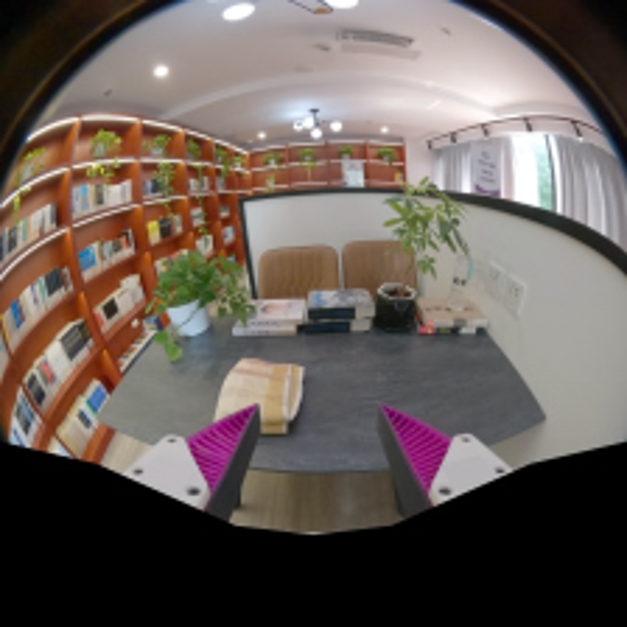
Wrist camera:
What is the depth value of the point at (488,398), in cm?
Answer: The camera is 44.5 centimeters from the point at (488,398).
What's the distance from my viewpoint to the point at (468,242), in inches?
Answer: I'd estimate 29.5 inches.
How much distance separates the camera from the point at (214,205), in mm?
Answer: That's 3037 millimeters.
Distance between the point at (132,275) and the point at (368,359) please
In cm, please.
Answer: Roughly 214.5 centimeters in a straight line.
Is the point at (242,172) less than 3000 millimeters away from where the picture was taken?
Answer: No.
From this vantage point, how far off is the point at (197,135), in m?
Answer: It's roughly 2.220 meters from the lens.
